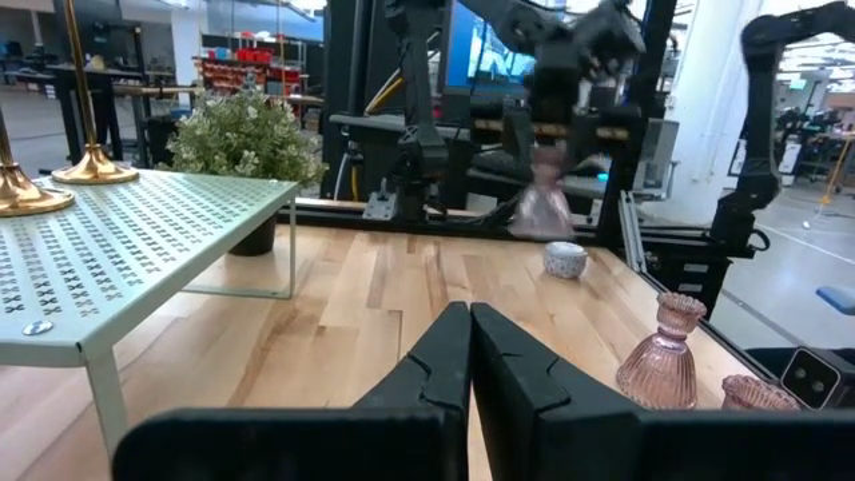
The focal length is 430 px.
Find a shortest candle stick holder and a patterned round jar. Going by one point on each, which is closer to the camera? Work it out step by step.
Shortest candle stick holder: pixel (657, 382), depth ≈ 36.6 cm
Patterned round jar: pixel (565, 258), depth ≈ 61.7 cm
Compare the depths: 36.6 < 61.7
Closer: shortest candle stick holder
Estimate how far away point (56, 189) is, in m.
0.38
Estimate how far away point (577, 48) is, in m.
0.45
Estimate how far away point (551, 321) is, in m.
0.51
